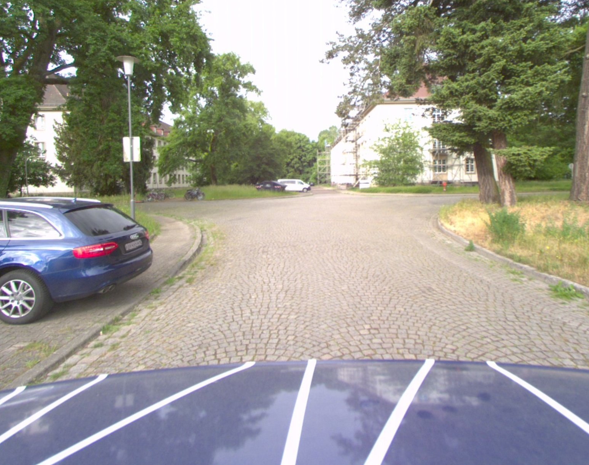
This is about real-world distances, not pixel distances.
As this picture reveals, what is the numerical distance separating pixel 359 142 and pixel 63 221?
59.1 metres

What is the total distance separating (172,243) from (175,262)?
8.30ft

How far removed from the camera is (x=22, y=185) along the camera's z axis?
3764cm

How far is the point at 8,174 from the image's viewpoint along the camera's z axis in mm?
20034

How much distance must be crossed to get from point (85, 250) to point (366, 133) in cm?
5343

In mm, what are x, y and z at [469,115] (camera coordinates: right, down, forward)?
(5703, -3776, 10651)

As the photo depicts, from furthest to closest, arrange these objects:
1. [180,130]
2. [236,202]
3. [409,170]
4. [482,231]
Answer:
[180,130], [409,170], [236,202], [482,231]

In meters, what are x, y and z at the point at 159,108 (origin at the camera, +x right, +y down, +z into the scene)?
(-10.43, -9.68, 26.59)

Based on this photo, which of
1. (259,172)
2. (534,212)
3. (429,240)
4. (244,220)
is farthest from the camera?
(259,172)

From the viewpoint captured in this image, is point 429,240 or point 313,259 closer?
point 313,259

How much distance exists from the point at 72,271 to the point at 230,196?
31.1 m

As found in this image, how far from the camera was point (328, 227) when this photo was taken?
12.2 m

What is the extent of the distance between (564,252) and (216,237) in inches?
359

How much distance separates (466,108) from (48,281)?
38.5 feet

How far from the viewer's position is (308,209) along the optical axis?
20009mm

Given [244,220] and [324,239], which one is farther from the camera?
[244,220]

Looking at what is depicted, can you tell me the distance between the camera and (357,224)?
13.1 m

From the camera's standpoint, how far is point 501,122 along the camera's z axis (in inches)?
403

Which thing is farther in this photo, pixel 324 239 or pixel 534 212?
pixel 534 212

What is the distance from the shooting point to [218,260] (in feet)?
27.1

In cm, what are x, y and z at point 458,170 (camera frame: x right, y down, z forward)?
(2236, -834, 4539)

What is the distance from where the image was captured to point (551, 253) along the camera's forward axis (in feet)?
20.7

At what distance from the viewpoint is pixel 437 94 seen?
10529 millimetres
